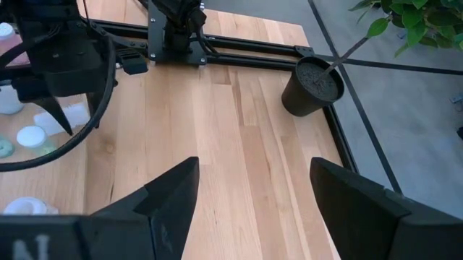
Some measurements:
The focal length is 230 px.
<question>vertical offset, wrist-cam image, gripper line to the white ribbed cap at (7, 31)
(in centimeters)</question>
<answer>7.2 cm up</answer>
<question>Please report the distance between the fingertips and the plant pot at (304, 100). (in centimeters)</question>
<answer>roughly 42.8 cm</answer>
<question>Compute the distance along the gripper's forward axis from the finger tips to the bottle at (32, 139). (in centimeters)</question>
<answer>roughly 15.7 cm</answer>
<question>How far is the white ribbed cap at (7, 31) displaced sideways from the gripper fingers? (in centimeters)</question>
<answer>33.5 cm to the left</answer>
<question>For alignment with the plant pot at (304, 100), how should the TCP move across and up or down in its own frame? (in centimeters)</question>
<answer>14.3 cm to the right, 6.2 cm down</answer>
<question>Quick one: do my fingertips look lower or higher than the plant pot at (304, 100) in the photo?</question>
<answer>lower</answer>
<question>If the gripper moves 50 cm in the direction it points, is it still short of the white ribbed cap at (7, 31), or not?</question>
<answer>nope</answer>
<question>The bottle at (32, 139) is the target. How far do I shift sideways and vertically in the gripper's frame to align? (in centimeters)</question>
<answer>25.3 cm to the left, 5.3 cm down</answer>
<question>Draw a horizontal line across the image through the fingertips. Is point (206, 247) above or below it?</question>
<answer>below</answer>
